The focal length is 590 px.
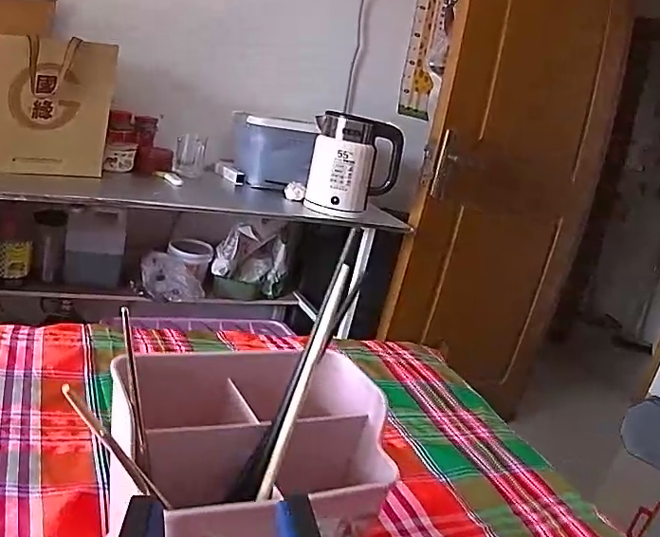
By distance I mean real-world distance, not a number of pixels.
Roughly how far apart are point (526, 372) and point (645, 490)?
748 millimetres

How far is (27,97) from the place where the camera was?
3.692ft

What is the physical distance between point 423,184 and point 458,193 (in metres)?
0.12

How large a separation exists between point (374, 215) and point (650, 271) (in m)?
3.16

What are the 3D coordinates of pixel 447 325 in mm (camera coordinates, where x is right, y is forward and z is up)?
(353, 1722, -163)

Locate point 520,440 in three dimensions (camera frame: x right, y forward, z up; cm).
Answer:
(21.8, 60.8, -18.2)

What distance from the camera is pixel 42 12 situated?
1.27 m

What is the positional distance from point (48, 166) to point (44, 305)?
17.70 inches

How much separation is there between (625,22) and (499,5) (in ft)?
2.29

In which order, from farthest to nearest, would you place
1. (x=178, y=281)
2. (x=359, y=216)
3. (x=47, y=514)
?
(x=178, y=281) > (x=359, y=216) > (x=47, y=514)

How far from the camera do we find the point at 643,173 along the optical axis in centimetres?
342.3

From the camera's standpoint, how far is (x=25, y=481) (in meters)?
0.35

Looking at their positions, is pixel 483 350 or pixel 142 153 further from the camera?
pixel 483 350

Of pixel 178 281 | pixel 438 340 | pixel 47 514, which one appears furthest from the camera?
pixel 438 340

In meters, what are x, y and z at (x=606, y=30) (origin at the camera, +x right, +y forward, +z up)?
(0.939, 1.673, 0.808)

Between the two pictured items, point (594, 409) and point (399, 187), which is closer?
point (399, 187)

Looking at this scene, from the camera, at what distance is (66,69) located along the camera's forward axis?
45.24 inches

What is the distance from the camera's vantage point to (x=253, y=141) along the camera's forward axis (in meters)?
1.49

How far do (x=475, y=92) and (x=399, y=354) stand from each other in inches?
37.30

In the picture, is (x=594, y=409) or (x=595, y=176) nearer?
(x=595, y=176)

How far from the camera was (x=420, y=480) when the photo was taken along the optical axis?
493 mm

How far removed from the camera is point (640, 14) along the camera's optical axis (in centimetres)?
278.7

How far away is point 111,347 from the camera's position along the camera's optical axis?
22.35 inches
